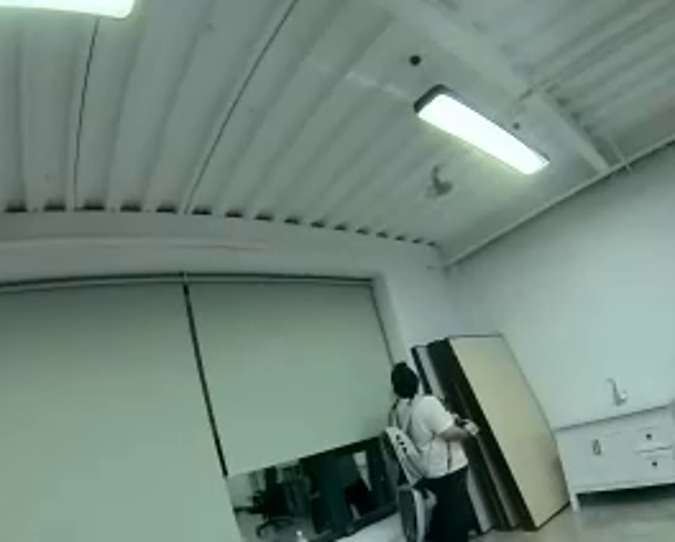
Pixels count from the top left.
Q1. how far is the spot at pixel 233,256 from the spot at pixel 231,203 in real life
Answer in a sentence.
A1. The straight-line distance between the spot at pixel 231,203 and the spot at pixel 233,256 is 0.41 metres.

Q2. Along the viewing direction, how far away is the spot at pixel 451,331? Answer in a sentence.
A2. Along the camera's viewing axis, the spot at pixel 451,331 is 4.03 metres out.

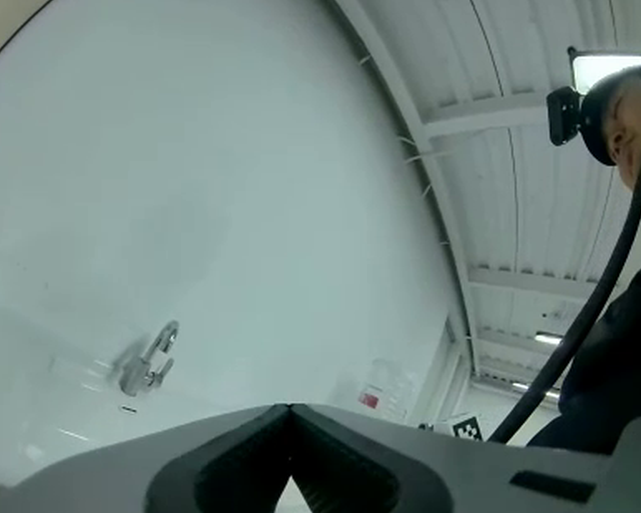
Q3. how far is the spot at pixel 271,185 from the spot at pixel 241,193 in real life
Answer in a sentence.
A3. The straight-line distance between the spot at pixel 241,193 and the spot at pixel 271,185 is 0.14 metres.

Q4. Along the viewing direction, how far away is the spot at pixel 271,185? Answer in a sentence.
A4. Along the camera's viewing axis, the spot at pixel 271,185 is 0.98 metres out.

